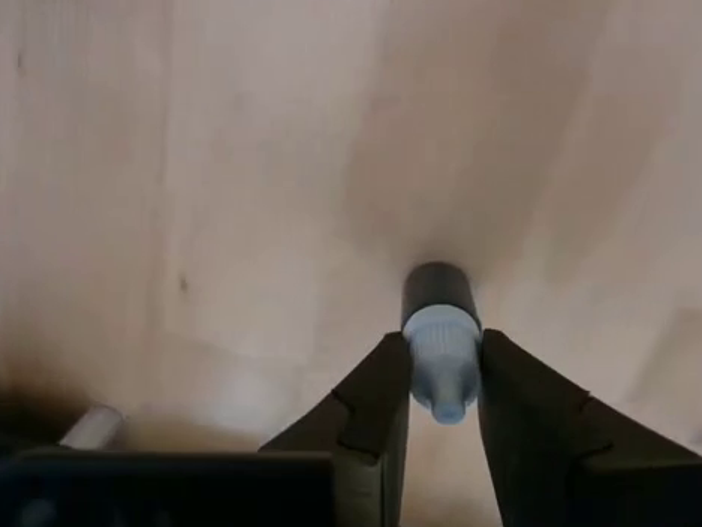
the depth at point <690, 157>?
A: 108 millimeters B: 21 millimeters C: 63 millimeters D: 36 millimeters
A
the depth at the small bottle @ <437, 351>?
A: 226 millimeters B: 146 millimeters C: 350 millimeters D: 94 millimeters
D
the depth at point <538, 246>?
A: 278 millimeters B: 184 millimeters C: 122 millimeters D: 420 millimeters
C
